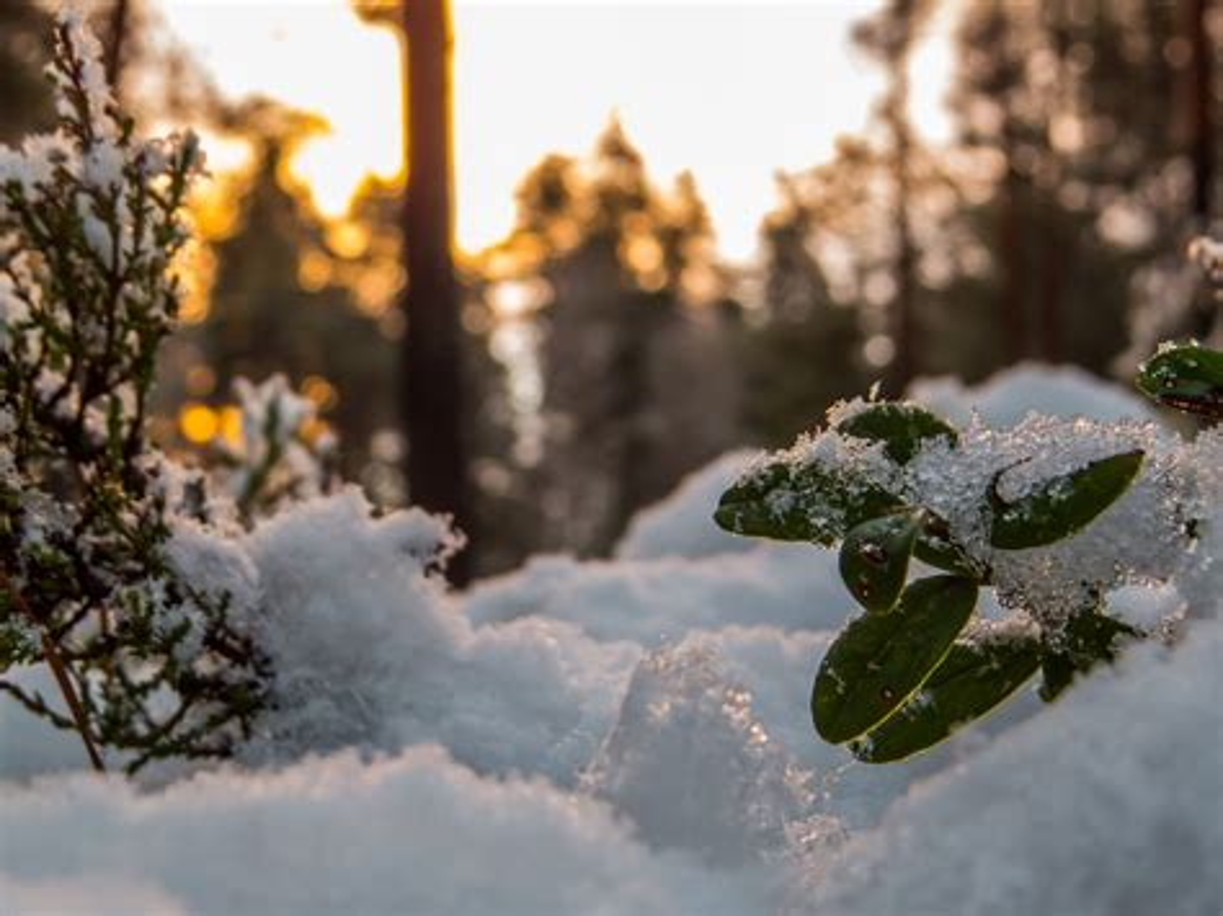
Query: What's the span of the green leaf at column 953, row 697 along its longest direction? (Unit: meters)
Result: approx. 0.02 m
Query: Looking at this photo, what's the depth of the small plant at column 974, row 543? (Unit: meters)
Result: approx. 0.24 m
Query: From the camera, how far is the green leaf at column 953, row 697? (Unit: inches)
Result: approx. 9 in
